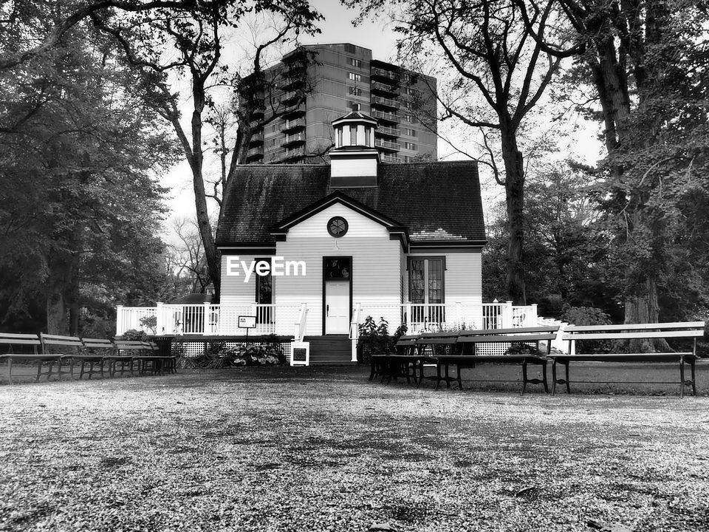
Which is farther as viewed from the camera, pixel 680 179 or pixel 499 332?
pixel 680 179

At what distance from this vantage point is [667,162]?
16267mm

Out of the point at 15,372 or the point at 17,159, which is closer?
the point at 15,372

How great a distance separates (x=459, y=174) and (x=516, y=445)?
24.0 meters

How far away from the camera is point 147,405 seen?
319 inches

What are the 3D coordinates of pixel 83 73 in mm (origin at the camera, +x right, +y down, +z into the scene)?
(-9667, -6870, 22876)

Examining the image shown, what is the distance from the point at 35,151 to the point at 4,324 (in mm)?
12599

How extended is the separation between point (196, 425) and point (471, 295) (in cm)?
1992

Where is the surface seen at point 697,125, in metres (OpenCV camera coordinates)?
(8.72, -3.58, 16.41)

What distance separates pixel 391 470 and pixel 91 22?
1824cm

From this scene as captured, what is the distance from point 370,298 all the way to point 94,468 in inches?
765

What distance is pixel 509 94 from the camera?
27367 mm

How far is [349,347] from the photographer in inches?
858

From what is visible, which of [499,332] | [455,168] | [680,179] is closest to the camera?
[499,332]

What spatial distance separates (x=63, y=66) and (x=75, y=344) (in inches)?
494

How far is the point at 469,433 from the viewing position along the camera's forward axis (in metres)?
5.72

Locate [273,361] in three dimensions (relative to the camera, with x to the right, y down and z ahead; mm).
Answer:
(-2600, 3075, 20636)

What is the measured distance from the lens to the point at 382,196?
27.4m

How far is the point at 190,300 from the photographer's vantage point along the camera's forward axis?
3030 centimetres

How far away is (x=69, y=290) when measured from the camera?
2977cm

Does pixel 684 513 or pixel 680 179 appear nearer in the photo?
pixel 684 513

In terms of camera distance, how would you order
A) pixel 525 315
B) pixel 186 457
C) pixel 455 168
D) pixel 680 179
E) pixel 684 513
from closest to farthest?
pixel 684 513 → pixel 186 457 → pixel 680 179 → pixel 525 315 → pixel 455 168

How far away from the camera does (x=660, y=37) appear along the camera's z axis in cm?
1853
